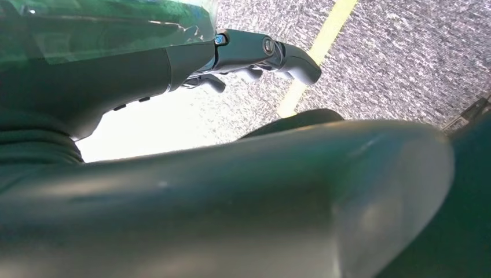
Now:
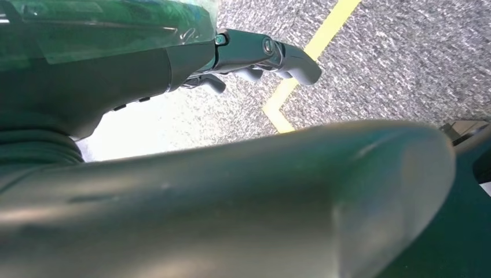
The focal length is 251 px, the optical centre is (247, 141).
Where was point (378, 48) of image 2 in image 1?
[391, 31]
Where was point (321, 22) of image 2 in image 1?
[327, 15]
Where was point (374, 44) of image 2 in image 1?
[387, 28]
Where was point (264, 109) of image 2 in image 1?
[279, 112]
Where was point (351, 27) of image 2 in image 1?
[359, 14]
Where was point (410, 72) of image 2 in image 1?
[431, 50]
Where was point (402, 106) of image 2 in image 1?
[426, 87]
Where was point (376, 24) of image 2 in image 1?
[386, 6]
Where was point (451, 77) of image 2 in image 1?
[479, 48]
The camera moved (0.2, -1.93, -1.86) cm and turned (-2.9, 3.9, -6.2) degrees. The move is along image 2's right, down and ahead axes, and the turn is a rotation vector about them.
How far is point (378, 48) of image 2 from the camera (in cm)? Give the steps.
Match in image 1: (391, 31)
Lens distortion: small
Corrected for the turn = (391, 31) rotated by (2.9, -3.9, 6.2) degrees = (383, 35)
Disparity in y = 35 - 48 = -13 px
Pixels from centre = 35 - 141 = -106 px
Depth = (focal length * move down - pixels from centre * move ahead) / disparity = (251 * (-1.93) - (-106) * (-1.86)) / (-13) = (-484.43 - 197.16) / (-13) = -681.59 / (-13) = 52.4 cm
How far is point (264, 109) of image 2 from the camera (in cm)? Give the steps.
Match in image 1: (279, 112)
Lens distortion: small
Corrected for the turn = (279, 112) rotated by (2.9, -3.9, 6.2) degrees = (266, 102)
Disparity in y = 102 - 109 = -7 px, too small to triangulate
Depth by eye: about 74.4 cm
